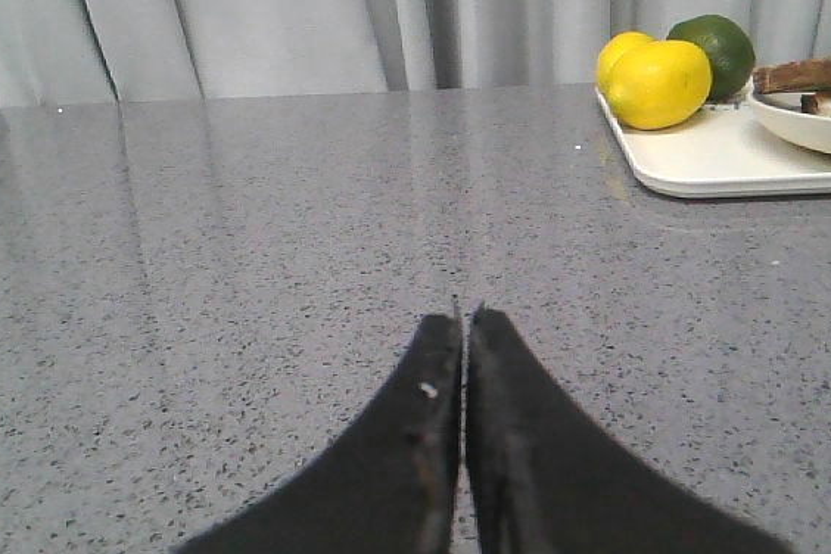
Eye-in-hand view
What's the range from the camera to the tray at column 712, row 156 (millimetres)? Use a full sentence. The distance from the camera to the tray at column 712, row 156 is 468 millimetres.
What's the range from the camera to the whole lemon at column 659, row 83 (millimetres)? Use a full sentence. The distance from the camera to the whole lemon at column 659, row 83 is 499 millimetres.
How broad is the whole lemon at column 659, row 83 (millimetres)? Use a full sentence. The whole lemon at column 659, row 83 is approximately 74 millimetres in width.
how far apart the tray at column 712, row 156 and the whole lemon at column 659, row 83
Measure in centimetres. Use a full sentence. The vector from the tray at column 712, row 156 to the whole lemon at column 659, row 83 has a length of 6.6 centimetres.
